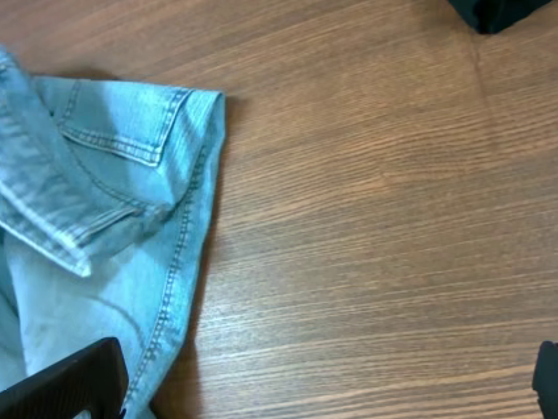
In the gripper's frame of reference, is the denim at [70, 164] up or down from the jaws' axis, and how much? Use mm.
Down by 35mm.
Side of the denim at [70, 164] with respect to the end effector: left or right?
Left.
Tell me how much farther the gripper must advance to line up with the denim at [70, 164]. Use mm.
234mm.
